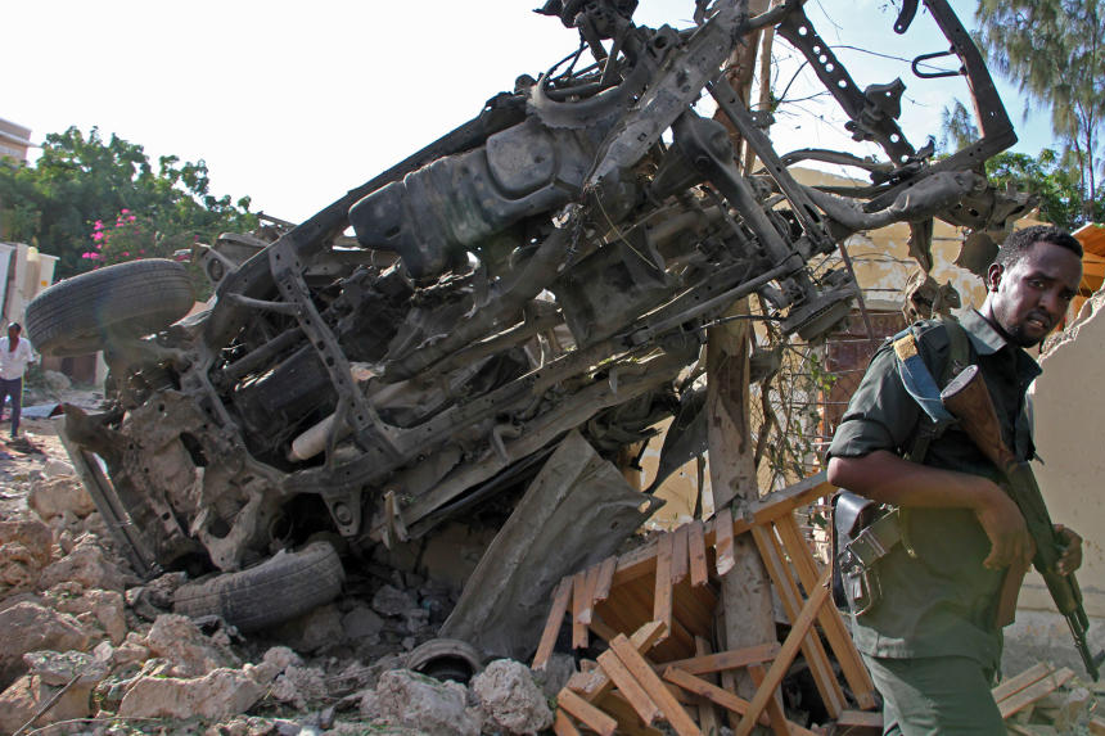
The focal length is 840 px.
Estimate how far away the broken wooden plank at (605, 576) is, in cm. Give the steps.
Edges: (609, 557), (599, 602)
True size: about 24.3 cm
Size in the image = sqrt((609 - 599)^2 + (602 - 557)^2) = 46 px
Distance = focal length * true size / size in the image = 840 * 24.3 / 46 = 443.7 cm
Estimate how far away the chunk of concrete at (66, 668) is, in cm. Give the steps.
Edges: (28, 668), (109, 668)
True size: about 29.0 cm
Size in the image = 109 - 28 = 81 px
Distance = focal length * true size / size in the image = 840 * 29.0 / 81 = 300.7 cm
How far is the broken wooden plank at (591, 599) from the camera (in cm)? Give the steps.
Edges: (600, 564), (582, 626)
True size: about 34.1 cm
Size in the image = sqrt((600 - 582)^2 + (626 - 564)^2) = 65 px
Distance = focal length * true size / size in the image = 840 * 34.1 / 65 = 440.7 cm
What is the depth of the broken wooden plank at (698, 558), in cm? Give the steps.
Edges: (696, 521), (700, 586)
True size: about 32.8 cm
Size in the image = sqrt((700 - 696)^2 + (586 - 521)^2) = 65 px
Distance = focal length * true size / size in the image = 840 * 32.8 / 65 = 423.9 cm
